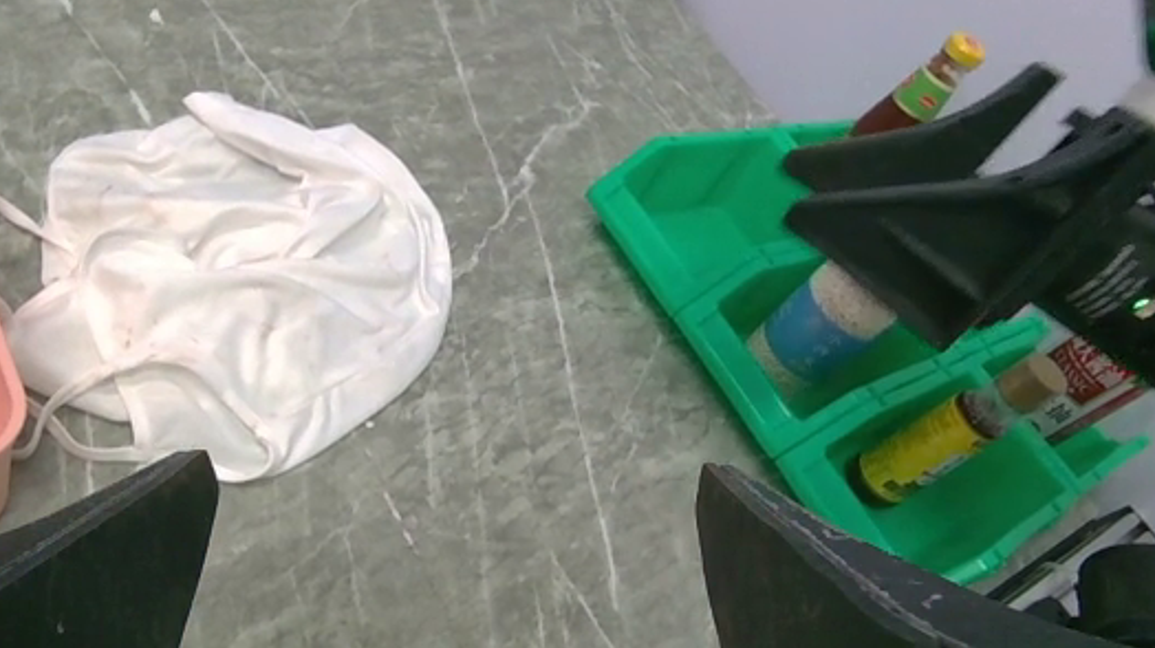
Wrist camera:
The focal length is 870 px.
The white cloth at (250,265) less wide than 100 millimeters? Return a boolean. False
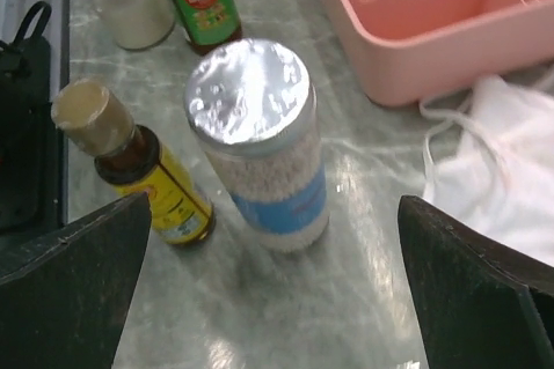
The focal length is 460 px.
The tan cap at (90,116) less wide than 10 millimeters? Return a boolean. False
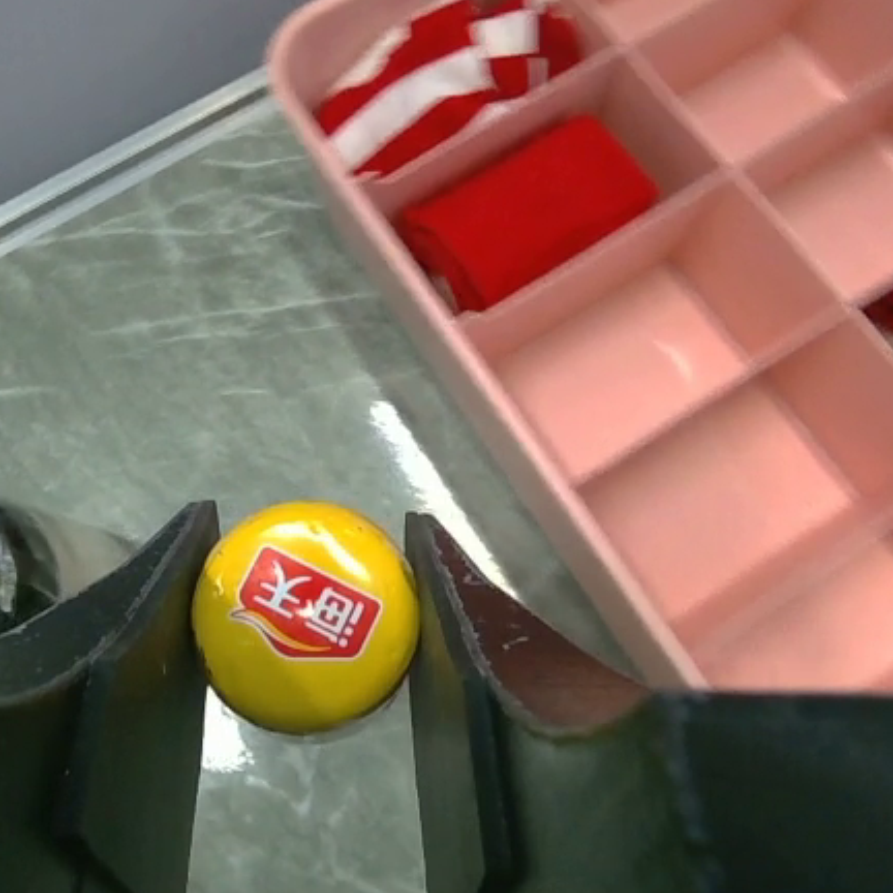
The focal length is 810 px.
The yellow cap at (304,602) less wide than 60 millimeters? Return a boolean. True
